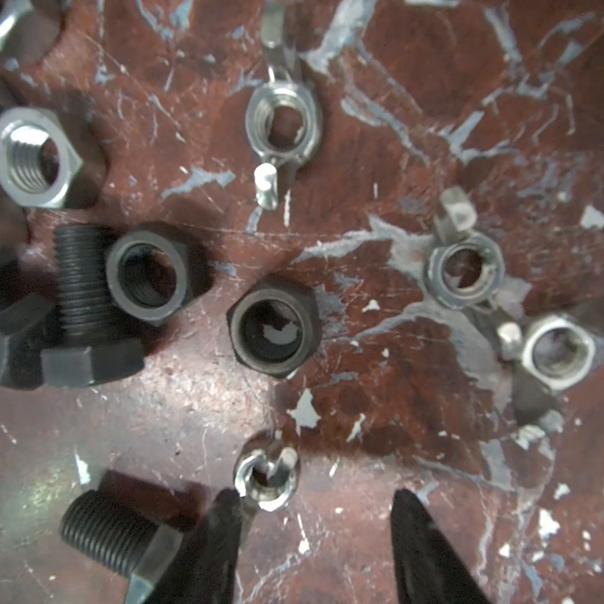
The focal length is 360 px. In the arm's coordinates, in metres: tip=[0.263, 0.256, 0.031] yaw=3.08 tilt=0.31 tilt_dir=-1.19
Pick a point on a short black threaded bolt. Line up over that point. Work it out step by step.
Short black threaded bolt: at (102, 530)
Spot straight below the gripper: (316, 453)
Gap right in the picture ~ -0.066 m
Gap up in the picture ~ -0.021 m
Picture right, in the arm's axes = (cos(yaw), sin(yaw)) = (cos(3.08), sin(3.08)) = (-0.998, 0.062)
Picture up, in the arm's axes = (-sin(yaw), cos(yaw)) = (-0.062, -0.998)
Move = gap right * picture right + gap up * picture up = -0.066 * (-0.998, 0.062) + (-0.021) * (-0.062, -0.998) = (0.067, 0.017) m
Goal = tip + move = (0.263, 0.256) + (0.067, 0.017) = (0.330, 0.273) m
Length of the move = sqrt(0.067**2 + 0.017**2) = 0.069 m
Lined up to begin with (within 0.02 m)? 0.069 >= 0.02, so no
